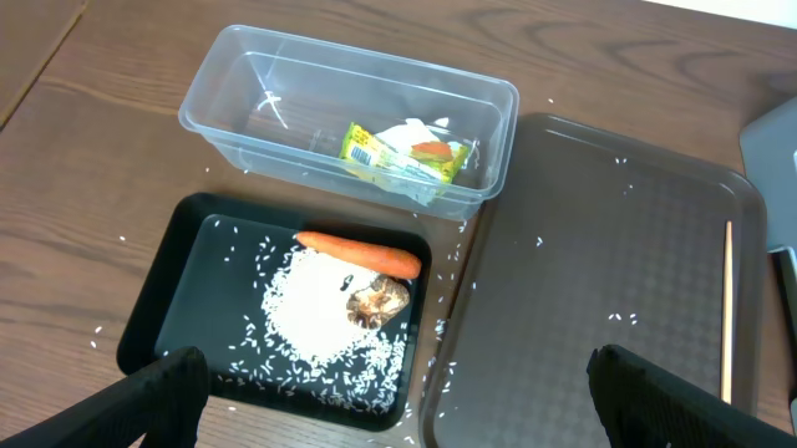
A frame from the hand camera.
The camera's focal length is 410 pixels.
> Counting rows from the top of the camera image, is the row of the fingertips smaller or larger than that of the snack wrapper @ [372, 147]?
Larger
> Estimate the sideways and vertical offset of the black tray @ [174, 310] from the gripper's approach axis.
23.4 centimeters left, then 19.1 centimeters down
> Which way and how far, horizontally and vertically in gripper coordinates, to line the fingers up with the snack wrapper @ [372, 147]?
3.1 centimeters left, then 4.4 centimeters down
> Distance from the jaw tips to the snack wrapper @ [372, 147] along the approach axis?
Roughly 35.3 centimeters
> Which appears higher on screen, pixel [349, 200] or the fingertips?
Pixel [349, 200]
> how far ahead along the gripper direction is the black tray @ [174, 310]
Roughly 26.3 centimeters
